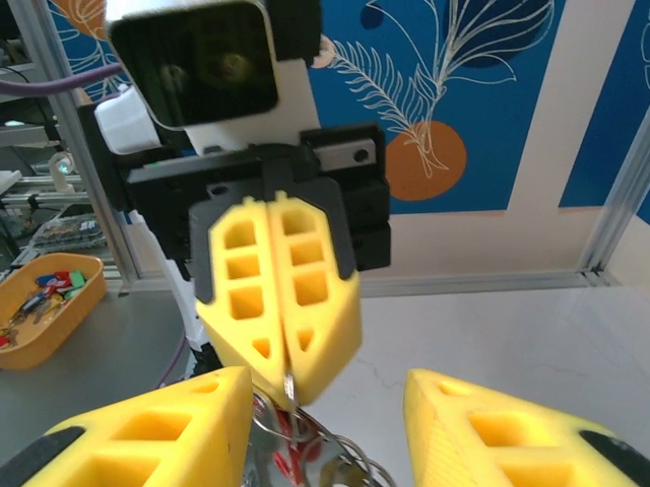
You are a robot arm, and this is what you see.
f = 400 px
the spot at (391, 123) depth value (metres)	0.695
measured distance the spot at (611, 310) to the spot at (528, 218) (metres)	0.232
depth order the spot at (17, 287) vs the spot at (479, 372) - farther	spot at (17, 287)
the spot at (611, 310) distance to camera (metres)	0.758
